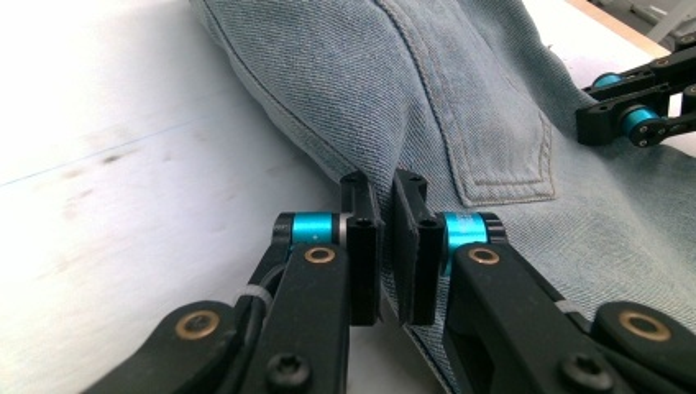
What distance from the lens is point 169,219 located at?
12.1 centimetres

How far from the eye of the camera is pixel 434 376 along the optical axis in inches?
4.39

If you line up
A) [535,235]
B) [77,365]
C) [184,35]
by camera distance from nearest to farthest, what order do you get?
1. [77,365]
2. [535,235]
3. [184,35]

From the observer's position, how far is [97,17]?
171mm

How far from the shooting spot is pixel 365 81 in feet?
0.349

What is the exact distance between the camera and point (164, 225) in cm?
12.0

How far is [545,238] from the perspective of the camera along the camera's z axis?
5.55 inches

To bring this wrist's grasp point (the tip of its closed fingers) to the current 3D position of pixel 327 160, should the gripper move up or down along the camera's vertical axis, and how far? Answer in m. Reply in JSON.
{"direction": "up", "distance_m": 0.019}

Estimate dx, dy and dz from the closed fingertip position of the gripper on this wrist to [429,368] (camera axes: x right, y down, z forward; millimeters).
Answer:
(16, 48, 0)

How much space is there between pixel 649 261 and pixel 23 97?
0.260 m

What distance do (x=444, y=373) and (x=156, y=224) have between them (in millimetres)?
100

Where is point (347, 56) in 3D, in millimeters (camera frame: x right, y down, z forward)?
(0, -42, 107)

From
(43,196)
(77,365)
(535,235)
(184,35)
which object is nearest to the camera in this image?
(77,365)

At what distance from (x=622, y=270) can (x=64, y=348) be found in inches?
7.53

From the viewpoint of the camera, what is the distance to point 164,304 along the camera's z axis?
0.347 ft

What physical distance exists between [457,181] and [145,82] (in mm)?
139

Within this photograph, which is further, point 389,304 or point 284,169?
point 284,169

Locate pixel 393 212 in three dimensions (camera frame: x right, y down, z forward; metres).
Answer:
(0.013, 0.004, 0.100)

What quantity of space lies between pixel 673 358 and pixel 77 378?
12.5 centimetres

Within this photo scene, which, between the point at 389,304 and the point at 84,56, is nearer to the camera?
the point at 389,304

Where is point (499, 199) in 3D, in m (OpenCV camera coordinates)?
(0.062, 0.001, 0.146)

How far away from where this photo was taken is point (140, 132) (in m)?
0.139

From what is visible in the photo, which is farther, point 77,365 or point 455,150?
point 455,150

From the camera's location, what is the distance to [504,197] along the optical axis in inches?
5.82

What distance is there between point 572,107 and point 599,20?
25.4cm

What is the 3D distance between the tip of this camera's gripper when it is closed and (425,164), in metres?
0.031

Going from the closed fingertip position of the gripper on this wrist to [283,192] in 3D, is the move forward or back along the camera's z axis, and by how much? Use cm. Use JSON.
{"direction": "forward", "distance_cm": 2.5}
